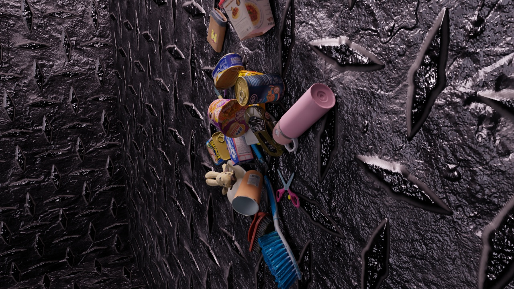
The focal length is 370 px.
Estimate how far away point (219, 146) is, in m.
1.260
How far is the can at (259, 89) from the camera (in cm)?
96.1
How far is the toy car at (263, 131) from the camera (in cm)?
97.7
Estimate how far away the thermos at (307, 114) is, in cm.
86.7
